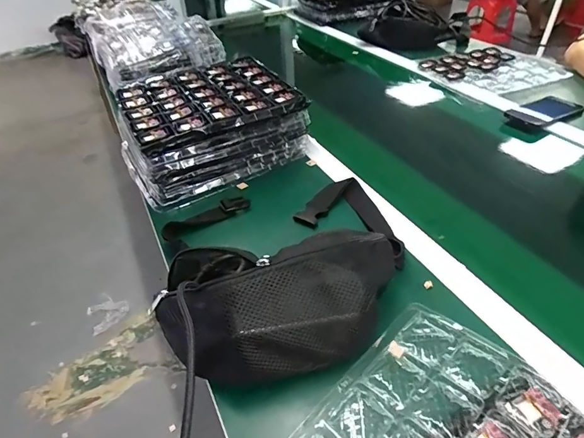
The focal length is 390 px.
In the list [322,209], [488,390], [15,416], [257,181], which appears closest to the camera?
[488,390]

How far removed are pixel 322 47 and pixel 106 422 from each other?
1371mm

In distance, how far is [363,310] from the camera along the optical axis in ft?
1.281

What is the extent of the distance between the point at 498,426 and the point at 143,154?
527mm

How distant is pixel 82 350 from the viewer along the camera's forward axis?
4.108 feet

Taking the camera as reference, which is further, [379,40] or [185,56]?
[379,40]

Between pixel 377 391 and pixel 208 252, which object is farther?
pixel 208 252

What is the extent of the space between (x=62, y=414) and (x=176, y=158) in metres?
0.926

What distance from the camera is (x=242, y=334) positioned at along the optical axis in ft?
1.175

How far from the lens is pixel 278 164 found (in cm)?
69.9

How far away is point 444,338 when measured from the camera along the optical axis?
15.65 inches

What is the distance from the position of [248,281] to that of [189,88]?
470mm

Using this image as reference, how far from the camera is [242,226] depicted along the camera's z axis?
0.622 metres

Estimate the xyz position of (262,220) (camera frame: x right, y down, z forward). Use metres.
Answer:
(-0.048, 0.003, 0.632)

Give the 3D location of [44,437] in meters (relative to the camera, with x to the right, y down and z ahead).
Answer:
(-0.662, 0.585, 1.042)

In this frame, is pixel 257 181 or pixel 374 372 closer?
pixel 374 372

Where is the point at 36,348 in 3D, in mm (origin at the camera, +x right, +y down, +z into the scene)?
(-828, 421, 1265)

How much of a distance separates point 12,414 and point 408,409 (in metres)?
1.228

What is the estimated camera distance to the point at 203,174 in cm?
62.8

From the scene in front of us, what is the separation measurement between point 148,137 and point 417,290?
43.7 cm

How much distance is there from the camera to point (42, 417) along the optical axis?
3.541 feet

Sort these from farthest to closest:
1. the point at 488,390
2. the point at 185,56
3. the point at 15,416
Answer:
the point at 15,416
the point at 185,56
the point at 488,390

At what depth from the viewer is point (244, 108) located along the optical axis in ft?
2.112
